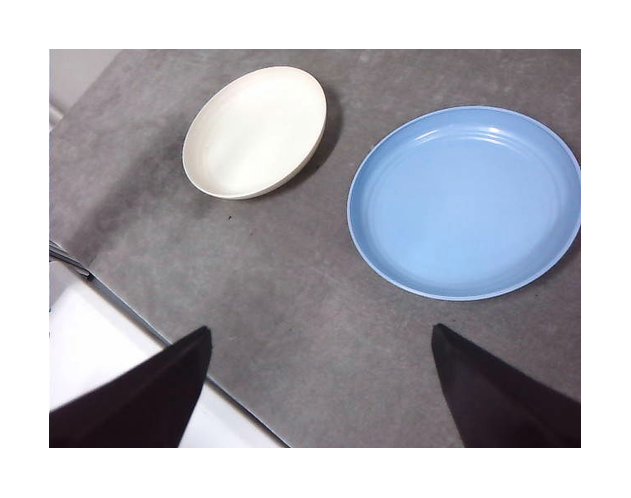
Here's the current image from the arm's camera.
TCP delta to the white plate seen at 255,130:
8.8 cm left, 3.6 cm up, 41.7 cm forward
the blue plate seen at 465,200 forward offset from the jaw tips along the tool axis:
24.2 cm
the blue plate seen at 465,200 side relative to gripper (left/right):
right
